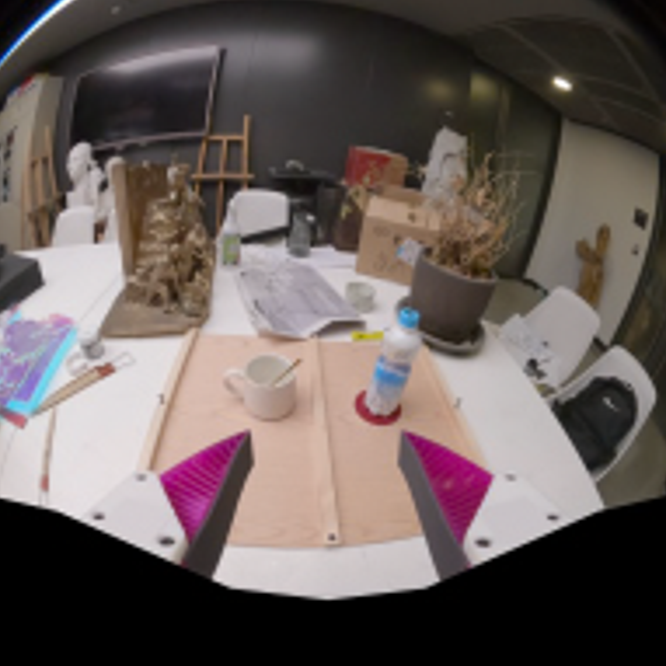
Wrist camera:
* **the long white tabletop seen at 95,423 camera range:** 40 centimetres.
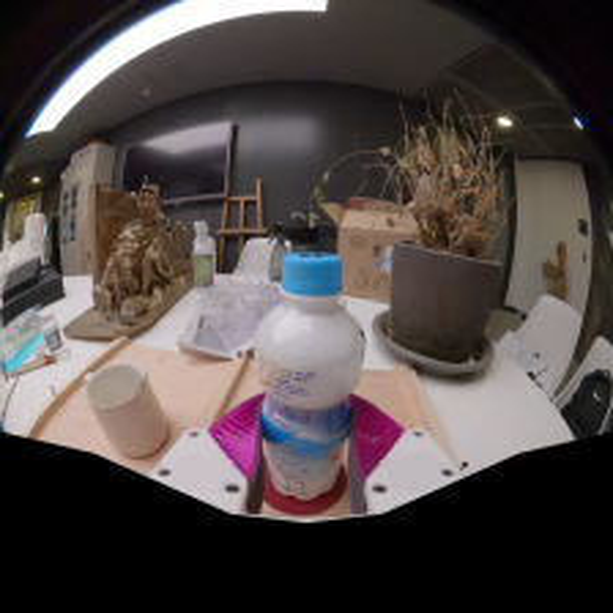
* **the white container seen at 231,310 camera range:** 57 centimetres.
